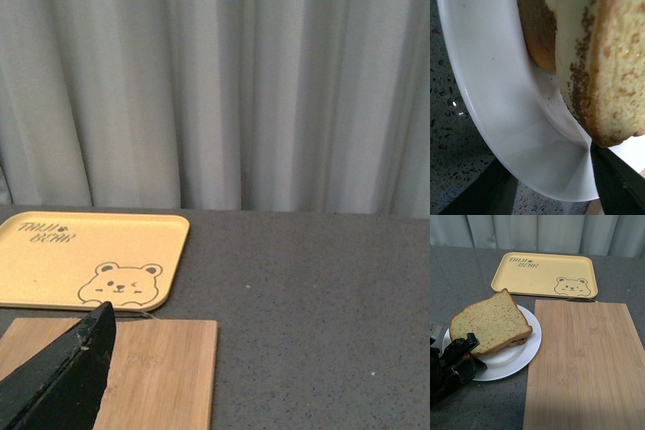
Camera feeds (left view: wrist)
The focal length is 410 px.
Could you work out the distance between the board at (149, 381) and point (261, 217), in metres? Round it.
0.38m

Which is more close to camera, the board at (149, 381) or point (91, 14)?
the board at (149, 381)

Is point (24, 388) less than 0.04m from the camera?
no

